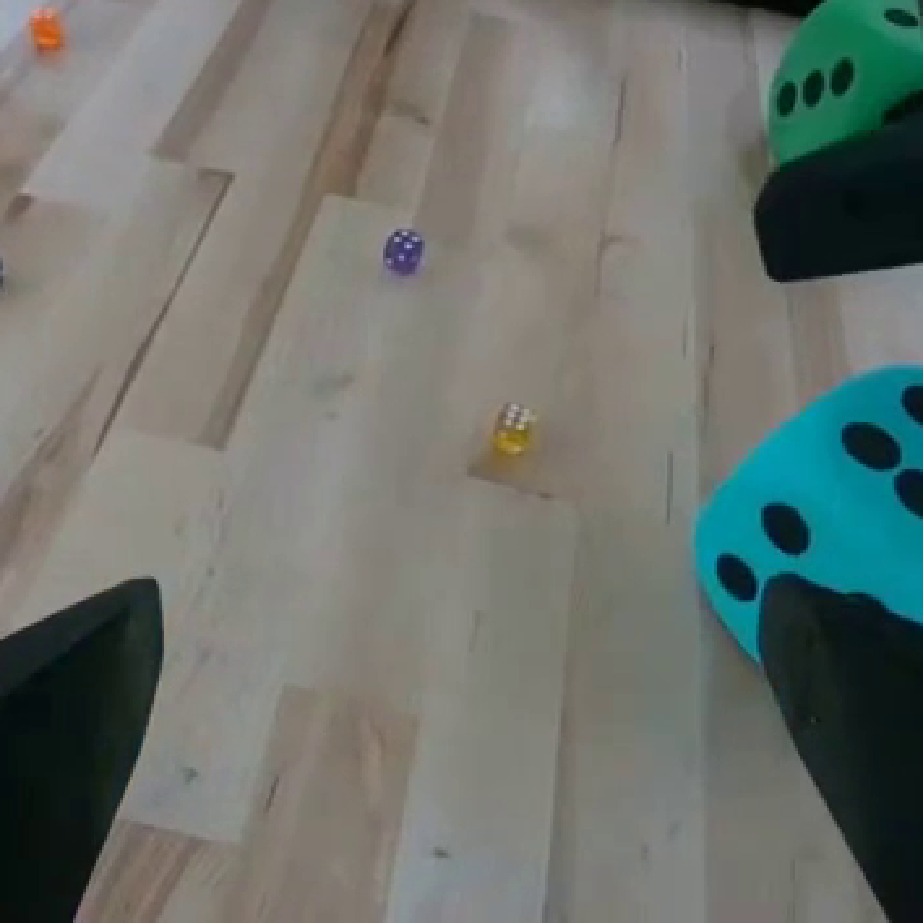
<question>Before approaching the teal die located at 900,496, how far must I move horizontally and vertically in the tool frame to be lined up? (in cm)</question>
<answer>The alignment correction needed for the teal die located at 900,496 in the gripper's own frame is 12.9 cm right and 3.2 cm down.</answer>
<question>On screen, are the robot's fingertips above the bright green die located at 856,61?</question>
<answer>No.</answer>
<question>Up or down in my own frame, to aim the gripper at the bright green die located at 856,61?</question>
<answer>In the gripper frame, the vertical direction toward the bright green die located at 856,61 is up.</answer>
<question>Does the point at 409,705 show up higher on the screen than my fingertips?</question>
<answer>No.</answer>
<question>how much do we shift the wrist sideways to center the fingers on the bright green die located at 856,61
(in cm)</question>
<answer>The side offset from the fingertips to the bright green die located at 856,61 works out to 21.2 cm right.</answer>
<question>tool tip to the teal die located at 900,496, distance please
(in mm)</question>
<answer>The Euclidean distance from the gripper fingertips to the teal die located at 900,496 is 177 mm.</answer>
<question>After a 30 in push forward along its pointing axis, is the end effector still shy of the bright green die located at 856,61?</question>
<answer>No.</answer>
